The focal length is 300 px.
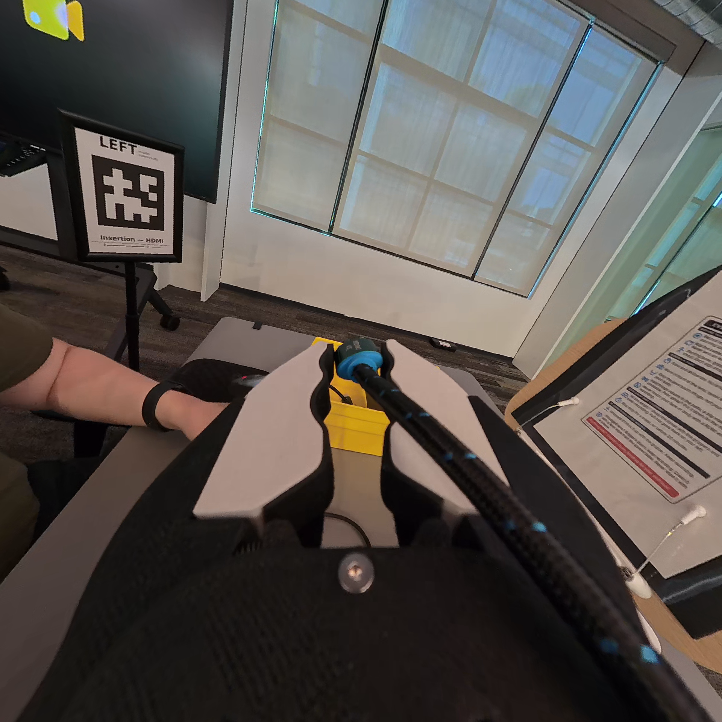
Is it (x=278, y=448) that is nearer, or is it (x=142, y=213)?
(x=278, y=448)

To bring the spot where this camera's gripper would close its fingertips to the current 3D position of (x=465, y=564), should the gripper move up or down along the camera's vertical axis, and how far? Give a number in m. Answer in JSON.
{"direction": "down", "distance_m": 0.041}

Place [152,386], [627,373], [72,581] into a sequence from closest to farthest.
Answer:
[72,581]
[627,373]
[152,386]

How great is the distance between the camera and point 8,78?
1069 mm

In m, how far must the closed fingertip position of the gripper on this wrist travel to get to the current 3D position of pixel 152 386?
0.411

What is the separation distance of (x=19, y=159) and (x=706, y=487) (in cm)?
207.4

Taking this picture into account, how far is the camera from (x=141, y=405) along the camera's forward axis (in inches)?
16.08

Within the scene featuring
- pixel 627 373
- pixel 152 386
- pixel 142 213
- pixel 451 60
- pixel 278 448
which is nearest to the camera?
pixel 278 448

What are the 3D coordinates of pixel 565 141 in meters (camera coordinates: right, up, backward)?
(1.819, 1.946, -2.691)

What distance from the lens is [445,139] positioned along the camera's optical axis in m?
2.594

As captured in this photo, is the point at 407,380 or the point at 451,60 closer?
the point at 407,380

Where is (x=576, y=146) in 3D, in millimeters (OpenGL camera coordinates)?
(1933, 1919, -2715)

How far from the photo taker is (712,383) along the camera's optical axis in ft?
1.042

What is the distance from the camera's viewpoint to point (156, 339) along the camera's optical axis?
6.246 ft

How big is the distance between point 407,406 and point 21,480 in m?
0.551

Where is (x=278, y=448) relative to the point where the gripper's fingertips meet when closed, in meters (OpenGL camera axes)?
(-0.020, -0.029, 0.067)

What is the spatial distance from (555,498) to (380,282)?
10.208 ft

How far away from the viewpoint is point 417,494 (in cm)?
6.8

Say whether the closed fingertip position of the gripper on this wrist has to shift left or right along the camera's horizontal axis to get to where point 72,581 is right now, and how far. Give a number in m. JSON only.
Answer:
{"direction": "left", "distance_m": 0.260}

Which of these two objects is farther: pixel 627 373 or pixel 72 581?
pixel 627 373

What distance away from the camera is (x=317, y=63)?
7.470 ft

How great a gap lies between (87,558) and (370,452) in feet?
1.188

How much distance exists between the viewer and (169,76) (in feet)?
3.621

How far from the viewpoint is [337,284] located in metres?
3.025

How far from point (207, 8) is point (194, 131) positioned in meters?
0.361

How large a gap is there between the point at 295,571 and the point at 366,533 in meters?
0.396

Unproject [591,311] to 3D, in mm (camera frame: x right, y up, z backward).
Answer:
(2377, 506, -3121)
